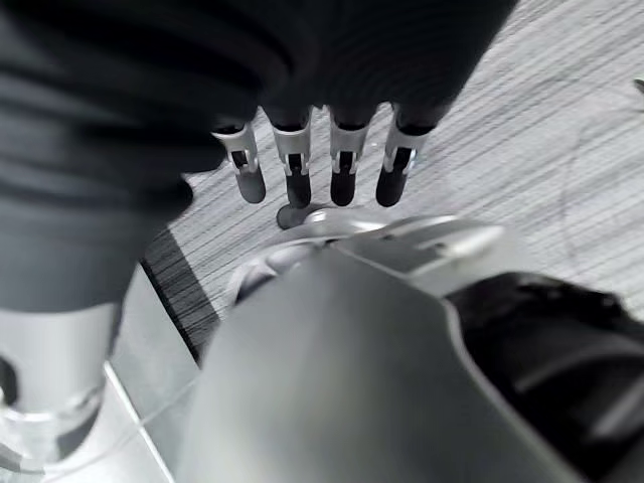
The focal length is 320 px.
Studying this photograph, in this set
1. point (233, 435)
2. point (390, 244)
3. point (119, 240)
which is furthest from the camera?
point (390, 244)

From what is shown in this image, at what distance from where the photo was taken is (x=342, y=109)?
0.312ft

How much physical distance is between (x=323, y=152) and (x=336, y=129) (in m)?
0.427

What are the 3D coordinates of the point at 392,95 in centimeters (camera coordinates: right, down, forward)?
(2.0, -3.8, 7.5)

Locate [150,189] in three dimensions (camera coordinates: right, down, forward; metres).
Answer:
(-0.036, -0.016, 0.074)

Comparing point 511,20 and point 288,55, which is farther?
point 511,20

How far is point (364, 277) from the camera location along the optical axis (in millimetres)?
125

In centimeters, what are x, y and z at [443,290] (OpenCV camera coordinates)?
(5.5, 1.3, 12.8)

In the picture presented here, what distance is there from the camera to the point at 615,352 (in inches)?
3.35

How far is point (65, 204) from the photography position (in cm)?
6.7

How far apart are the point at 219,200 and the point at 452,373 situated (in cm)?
55.5

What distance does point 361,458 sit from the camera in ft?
0.267

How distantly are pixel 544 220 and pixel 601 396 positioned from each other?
50.8cm

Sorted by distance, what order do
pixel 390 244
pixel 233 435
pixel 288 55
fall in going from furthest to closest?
pixel 390 244, pixel 233 435, pixel 288 55

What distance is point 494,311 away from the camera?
0.108 metres

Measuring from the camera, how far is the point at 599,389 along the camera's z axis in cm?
7.9

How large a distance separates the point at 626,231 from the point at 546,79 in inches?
9.91

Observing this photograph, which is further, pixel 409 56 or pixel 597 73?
pixel 597 73

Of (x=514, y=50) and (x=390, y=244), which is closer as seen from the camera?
(x=390, y=244)

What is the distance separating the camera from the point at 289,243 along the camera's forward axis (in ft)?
0.657

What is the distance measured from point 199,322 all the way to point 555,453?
615mm

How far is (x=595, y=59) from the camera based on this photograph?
446 mm

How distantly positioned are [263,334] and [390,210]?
0.455 metres
